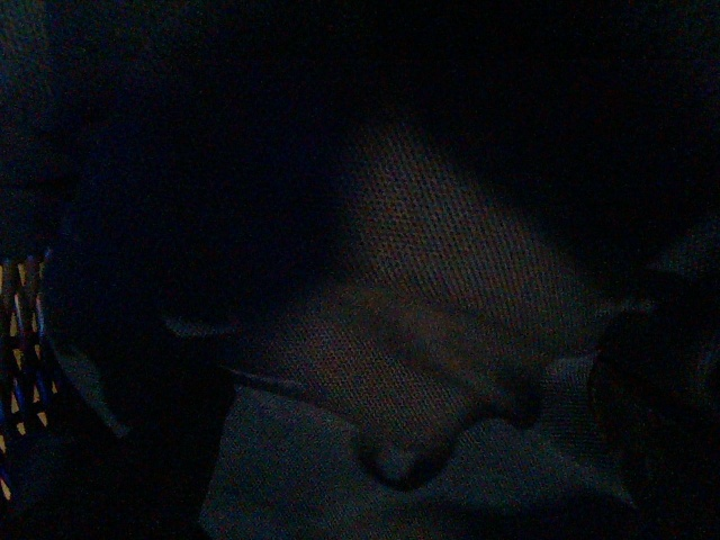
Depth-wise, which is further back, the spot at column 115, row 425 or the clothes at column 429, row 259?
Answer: It would be the spot at column 115, row 425.
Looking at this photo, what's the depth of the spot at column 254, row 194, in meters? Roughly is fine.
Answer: Around 0.08 meters.
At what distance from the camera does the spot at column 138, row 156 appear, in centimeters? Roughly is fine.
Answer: The depth is 8 centimeters.
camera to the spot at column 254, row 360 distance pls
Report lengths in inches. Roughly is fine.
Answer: About 4 inches from the camera.
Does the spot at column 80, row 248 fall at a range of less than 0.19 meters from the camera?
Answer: Yes
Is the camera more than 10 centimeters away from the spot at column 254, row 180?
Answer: No
